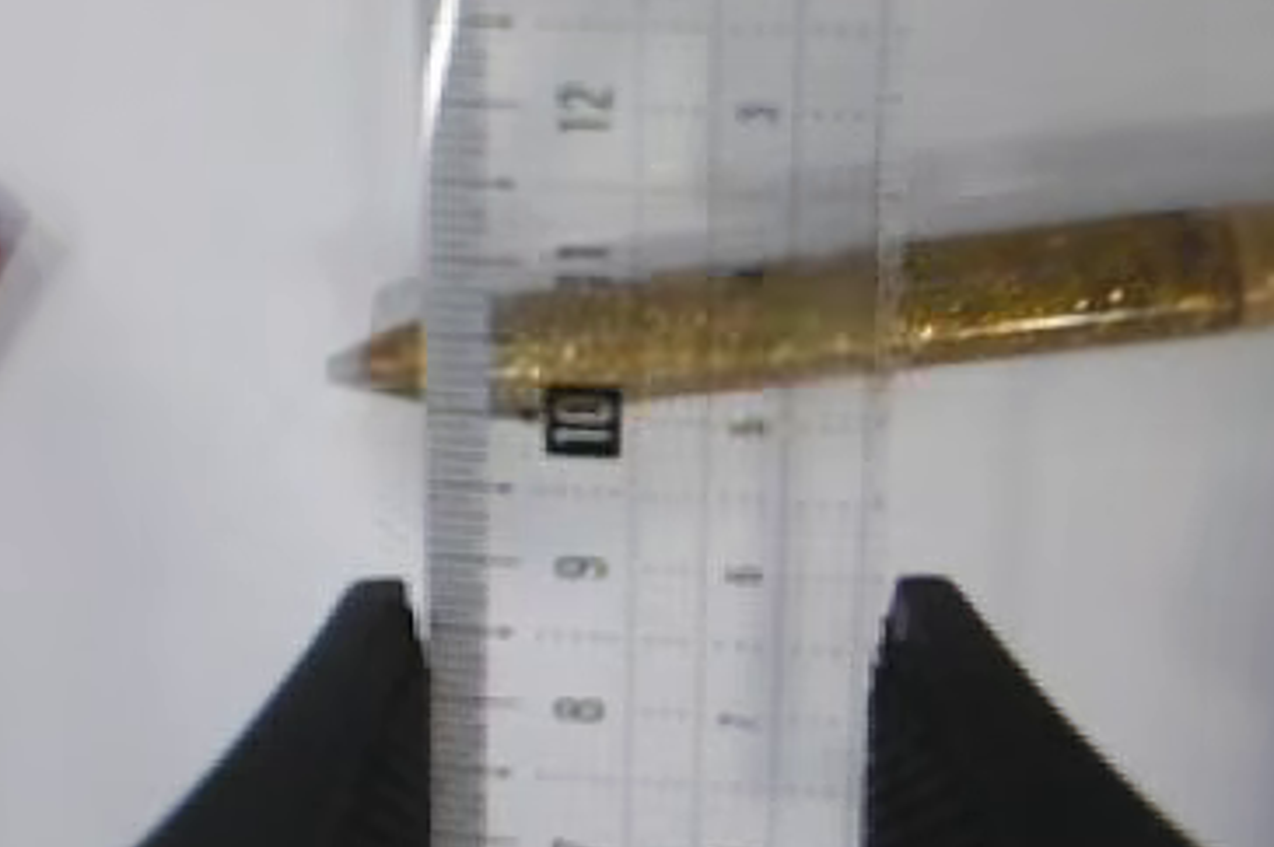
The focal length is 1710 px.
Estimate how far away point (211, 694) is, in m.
0.211
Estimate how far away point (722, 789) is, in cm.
11.7
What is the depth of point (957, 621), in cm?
11.0
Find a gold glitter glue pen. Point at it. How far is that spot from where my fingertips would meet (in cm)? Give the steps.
Where the fingertips would meet: pixel (641, 626), depth ≈ 12.1 cm
Gold glitter glue pen: pixel (1254, 264), depth ≈ 17.8 cm
Forward = object depth − fingertip depth = 17.8 − 12.1 = 5.7 cm
Right of the fingertips ≈ 6.3 cm
Down from the fingertips ≈ -2.6 cm
Total distance = √(forward² + right² + down²) = √(5.7² + 6.3² + (-2.6)²) = 8.9 cm
